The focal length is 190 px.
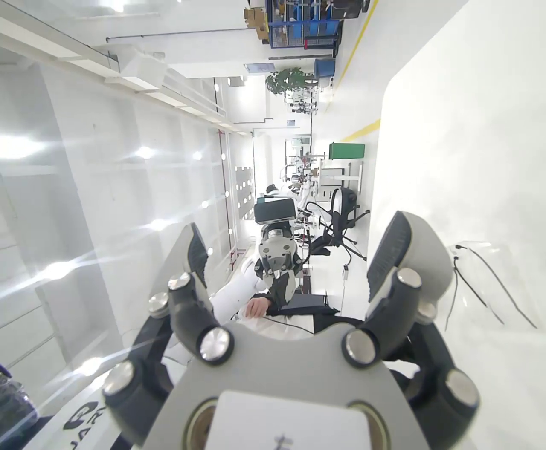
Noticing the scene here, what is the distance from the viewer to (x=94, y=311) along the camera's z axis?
350.4cm

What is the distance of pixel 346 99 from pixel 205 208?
16.899ft

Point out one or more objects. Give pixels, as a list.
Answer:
- clear plastic wrapper [506, 255]

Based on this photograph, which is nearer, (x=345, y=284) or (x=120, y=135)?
(x=345, y=284)

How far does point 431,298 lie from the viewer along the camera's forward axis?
78mm

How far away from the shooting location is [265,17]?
389.0 centimetres

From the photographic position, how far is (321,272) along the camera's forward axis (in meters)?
5.174

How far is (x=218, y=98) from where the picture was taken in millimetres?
6697

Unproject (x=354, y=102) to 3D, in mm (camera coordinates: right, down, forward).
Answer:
(1116, -1872, 3258)

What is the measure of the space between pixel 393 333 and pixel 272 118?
24.551 feet

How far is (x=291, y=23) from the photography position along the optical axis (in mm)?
3844

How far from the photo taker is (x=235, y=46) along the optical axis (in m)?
4.427

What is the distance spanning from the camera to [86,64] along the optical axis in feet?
12.487

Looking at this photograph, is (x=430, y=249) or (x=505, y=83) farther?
(x=505, y=83)

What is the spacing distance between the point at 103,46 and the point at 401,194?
21.918 ft

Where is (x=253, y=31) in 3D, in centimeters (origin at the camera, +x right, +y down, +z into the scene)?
(-81.7, -408.3, 433.1)

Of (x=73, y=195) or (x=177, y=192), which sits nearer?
(x=73, y=195)

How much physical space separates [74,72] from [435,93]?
19.591 feet
